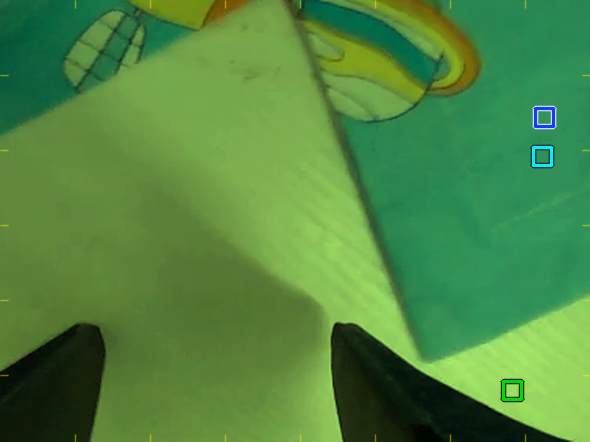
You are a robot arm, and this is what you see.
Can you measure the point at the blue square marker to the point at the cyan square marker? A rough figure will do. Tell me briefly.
It comes to 1cm.
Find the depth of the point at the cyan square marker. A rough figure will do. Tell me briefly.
About 17cm from the camera.
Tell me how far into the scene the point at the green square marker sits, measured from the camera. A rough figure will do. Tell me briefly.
Approximately 17cm.
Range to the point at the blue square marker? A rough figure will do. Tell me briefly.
Approximately 17cm.
